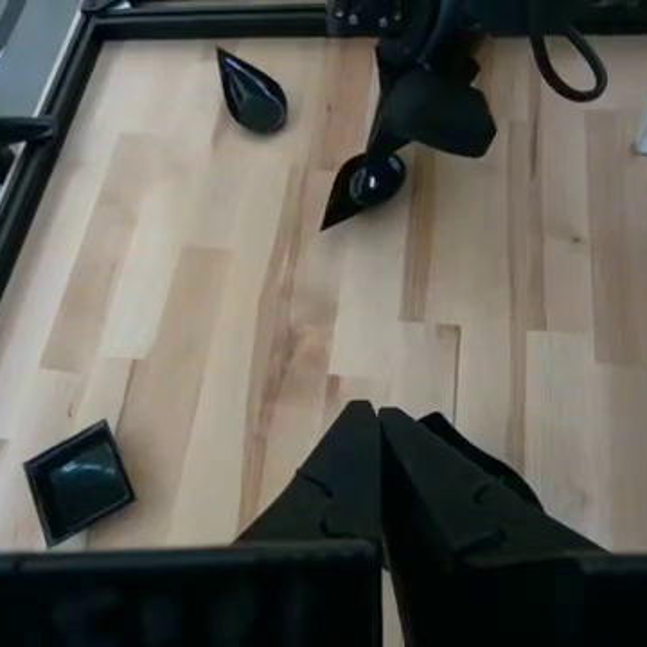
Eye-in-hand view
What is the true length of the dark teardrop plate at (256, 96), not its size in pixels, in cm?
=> 6.8 cm or so.
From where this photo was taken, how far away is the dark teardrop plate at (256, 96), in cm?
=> Depth: 49.3 cm.
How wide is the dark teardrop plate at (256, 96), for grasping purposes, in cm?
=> Maybe 4.4 cm.
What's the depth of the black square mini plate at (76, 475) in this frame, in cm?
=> Maybe 38.5 cm.
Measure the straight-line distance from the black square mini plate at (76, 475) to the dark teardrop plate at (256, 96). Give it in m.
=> It comes to 0.332 m.
